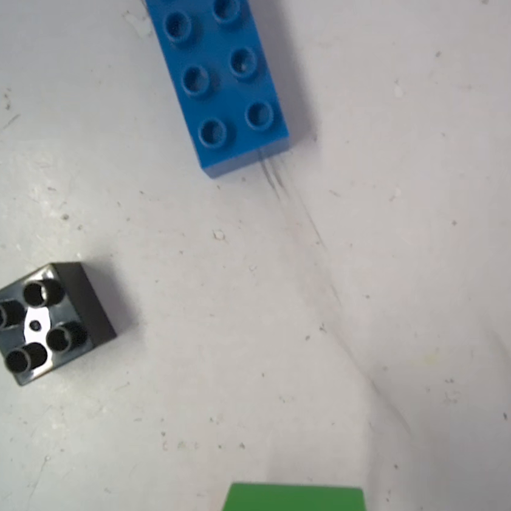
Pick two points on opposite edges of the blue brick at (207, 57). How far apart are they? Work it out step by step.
Real size ≈ 3.1 cm
Opposite edges: (169, 71), (260, 40)
Size in pixels = √((260 − 169)² + (71 − 40)²) = 96 px
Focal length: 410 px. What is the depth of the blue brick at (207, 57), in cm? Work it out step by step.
Distance from the camera = focal length × real size / size in pixels = 410 × 3.1 / 96 = 13.2 cm
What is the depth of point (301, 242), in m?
0.16
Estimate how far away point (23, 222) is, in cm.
15.8
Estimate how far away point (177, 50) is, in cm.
13.5
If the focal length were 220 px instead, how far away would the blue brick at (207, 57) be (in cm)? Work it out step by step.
Distance from the camera = focal length × real size / size in pixels = 220 × 3.1 / 96 = 7.1 cm
